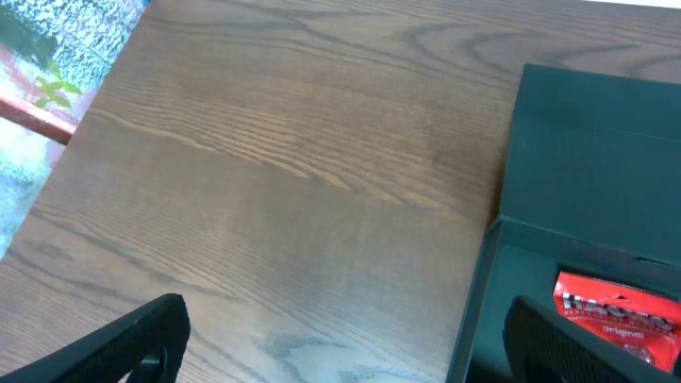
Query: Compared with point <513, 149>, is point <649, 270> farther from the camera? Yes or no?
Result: No.
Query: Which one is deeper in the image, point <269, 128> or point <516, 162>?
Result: Point <269, 128>, it's more distant.
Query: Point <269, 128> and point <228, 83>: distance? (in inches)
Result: It comes to 4.7 inches.
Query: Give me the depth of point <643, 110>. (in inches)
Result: 16.3 inches.
